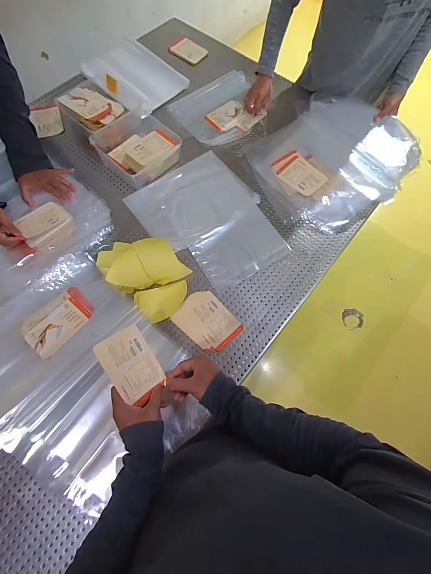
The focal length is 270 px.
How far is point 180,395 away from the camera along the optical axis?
47.7 cm

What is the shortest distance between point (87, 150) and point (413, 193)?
2.149 m

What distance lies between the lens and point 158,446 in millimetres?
416

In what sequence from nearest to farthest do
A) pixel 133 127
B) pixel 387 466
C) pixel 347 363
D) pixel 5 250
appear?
pixel 387 466
pixel 5 250
pixel 133 127
pixel 347 363

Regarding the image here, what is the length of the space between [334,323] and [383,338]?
0.914 feet

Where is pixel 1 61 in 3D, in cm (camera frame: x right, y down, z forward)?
(-53.2, -56.1, 66.4)

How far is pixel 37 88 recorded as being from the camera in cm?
127.7

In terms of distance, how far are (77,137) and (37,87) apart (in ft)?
2.630

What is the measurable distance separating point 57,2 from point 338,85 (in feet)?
4.435

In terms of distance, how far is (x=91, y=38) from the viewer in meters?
1.395

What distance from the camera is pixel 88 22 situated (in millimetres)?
1358

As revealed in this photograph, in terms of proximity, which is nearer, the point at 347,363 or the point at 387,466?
the point at 387,466

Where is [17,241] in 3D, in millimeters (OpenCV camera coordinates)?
(-496, -114, 669)

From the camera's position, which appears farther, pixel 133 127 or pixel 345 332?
pixel 345 332

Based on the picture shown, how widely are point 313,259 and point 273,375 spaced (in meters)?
0.846

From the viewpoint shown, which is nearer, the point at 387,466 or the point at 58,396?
the point at 387,466

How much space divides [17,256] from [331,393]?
1.438 metres

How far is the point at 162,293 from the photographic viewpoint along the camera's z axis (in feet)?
2.147

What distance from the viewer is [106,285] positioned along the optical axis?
2.108 feet

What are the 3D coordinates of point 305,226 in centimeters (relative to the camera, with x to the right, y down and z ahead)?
(24.6, -16.7, 73.3)

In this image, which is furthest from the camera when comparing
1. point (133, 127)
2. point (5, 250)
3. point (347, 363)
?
point (347, 363)

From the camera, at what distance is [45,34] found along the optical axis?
1239 millimetres

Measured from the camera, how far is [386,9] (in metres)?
0.674
